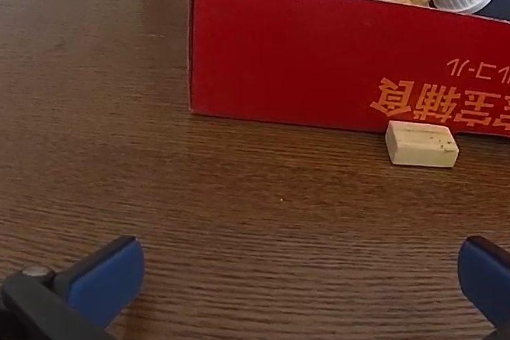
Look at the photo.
If this photo were flipped horizontally, which side would the small beige block near (x=422, y=143) be on, right or left? -> Left
To reach the red cardboard box near (x=373, y=69) from the image centre, should the gripper move away from or towards the image's left edge? -> Away from
Which way should a virtual pan shift the view, left or right, so that the red cardboard box near (x=373, y=69) drifts toward the centre? -> Right
